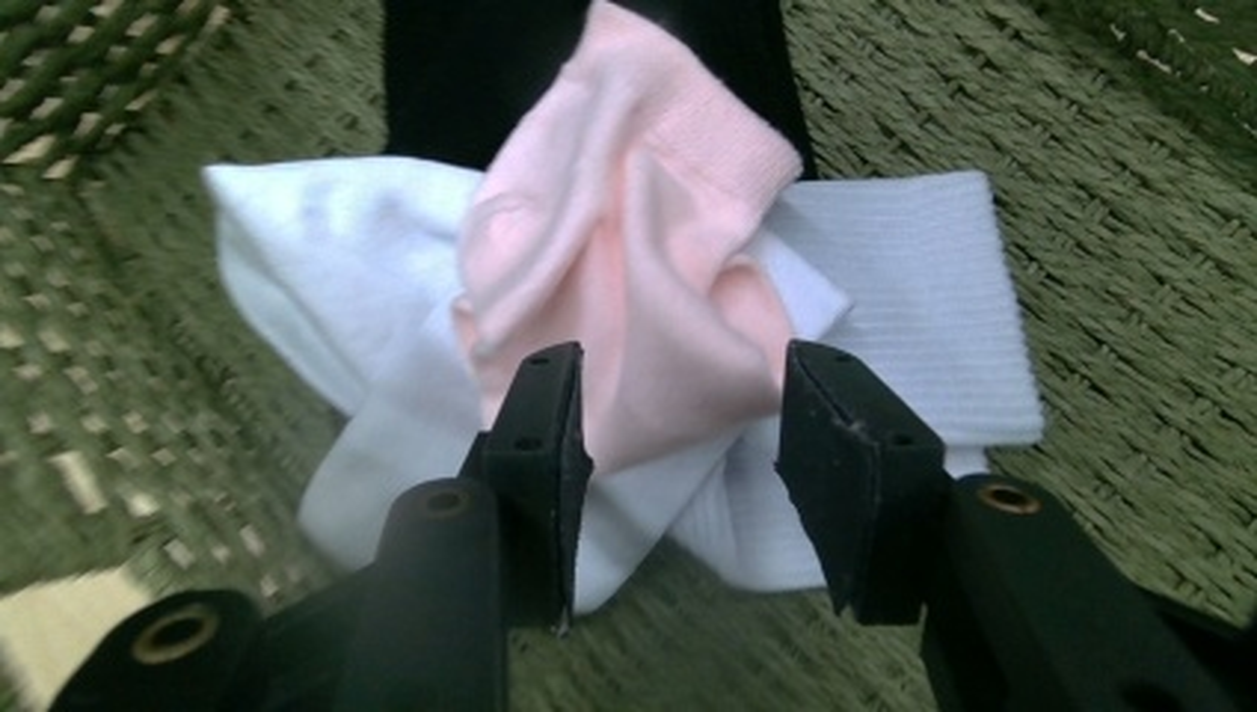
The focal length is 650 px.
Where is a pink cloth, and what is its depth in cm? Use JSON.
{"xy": [638, 170], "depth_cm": 13.2}
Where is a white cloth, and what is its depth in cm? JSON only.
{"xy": [339, 229], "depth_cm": 17.0}
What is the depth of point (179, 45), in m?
0.207
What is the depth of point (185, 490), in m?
0.151
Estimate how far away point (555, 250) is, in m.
0.131
